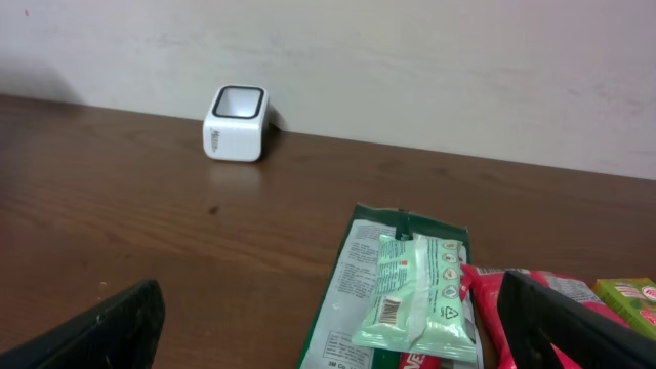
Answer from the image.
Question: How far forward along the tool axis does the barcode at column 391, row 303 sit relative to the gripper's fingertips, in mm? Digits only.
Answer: 130

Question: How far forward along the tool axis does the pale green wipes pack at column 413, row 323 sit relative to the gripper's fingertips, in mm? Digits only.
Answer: 109

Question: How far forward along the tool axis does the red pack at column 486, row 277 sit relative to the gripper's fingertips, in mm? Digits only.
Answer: 171

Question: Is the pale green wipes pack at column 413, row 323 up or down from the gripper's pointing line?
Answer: down

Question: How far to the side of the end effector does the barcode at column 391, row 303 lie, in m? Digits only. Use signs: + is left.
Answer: -0.052

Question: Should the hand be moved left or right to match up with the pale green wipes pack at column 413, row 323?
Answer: right

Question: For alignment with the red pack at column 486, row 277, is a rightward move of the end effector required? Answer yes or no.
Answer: Yes

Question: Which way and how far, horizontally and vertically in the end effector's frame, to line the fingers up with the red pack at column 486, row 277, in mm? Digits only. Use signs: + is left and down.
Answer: [-148, 134]

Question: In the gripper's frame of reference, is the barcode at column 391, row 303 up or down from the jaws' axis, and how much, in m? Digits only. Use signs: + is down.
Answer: 0.127

